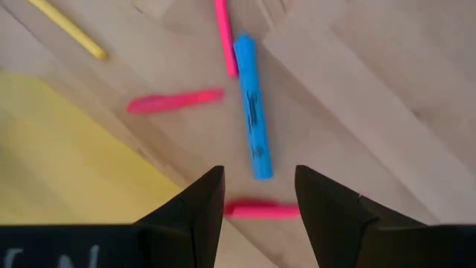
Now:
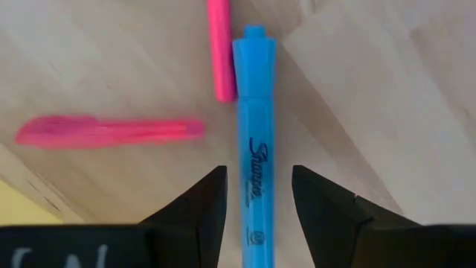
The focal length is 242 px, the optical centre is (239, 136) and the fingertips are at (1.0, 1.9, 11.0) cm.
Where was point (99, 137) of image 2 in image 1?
[166, 104]
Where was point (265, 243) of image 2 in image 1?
[265, 154]
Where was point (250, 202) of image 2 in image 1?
[251, 130]
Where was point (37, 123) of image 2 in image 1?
[135, 101]
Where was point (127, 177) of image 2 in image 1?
[181, 129]
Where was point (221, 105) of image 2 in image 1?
[231, 80]
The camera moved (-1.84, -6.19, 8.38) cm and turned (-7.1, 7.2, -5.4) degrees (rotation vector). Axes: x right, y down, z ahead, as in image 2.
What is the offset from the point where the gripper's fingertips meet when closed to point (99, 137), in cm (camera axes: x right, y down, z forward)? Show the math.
Same point in image 1: (166, 104)
Lens distortion: small
With the camera's turn undone = (166, 104) rotated by (7.1, -7.2, 5.4) degrees = (134, 62)
Shift in y = 62 - 137 = -75 px
Pixels from centre = 62 - 136 = -74 px
Depth = (focal length × move down - pixels from centre × move ahead) / shift = (242 × (-6.19) - (-74) × 8.38) / (-75) = (-1497.98 - (-620.12)) / (-75) = -877.86 / (-75) = 11.7 cm
Right of the camera = (x - centre x) × depth / focal length = (99 - 239) × 11.7 / 242 = -6.8 cm
Down from the camera = (y - centre y) × depth / focal length = (137 - 136) × 11.7 / 242 = 0.0 cm
Offset = (right, down, depth) - fingertips = (-6.8, 0.0, 11.7) - (1.0, 1.9, 11.0) = (-7.8, -1.9, 0.7) cm
Is that point where the fingertips would close? no
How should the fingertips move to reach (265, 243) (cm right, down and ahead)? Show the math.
Same point in image 1: (265, 154)
Lens distortion: small
With the camera's turn undone = (265, 154) rotated by (7.1, -7.2, 5.4) degrees = (234, 125)
Shift in y = 125 - 243 = -118 px
Pixels from centre = 125 - 136 = -11 px
Depth = (focal length × move down - pixels from centre × move ahead) / shift = (242 × (-6.19) - (-11) × 8.38) / (-118) = (-1497.98 - (-92.18)) / (-118) = -1405.8 / (-118) = 11.9 cm
Right of the camera = (x - centre x) × depth / focal length = (265 - 239) × 11.9 / 242 = 1.3 cm
Down from the camera = (y - centre y) × depth / focal length = (243 - 136) × 11.9 / 242 = 5.3 cm
Offset = (right, down, depth) - fingertips = (1.3, 5.3, 11.9) - (1.0, 1.9, 11.0) = (0.3, 3.4, 0.9) cm
Is that point where the fingertips would close? no
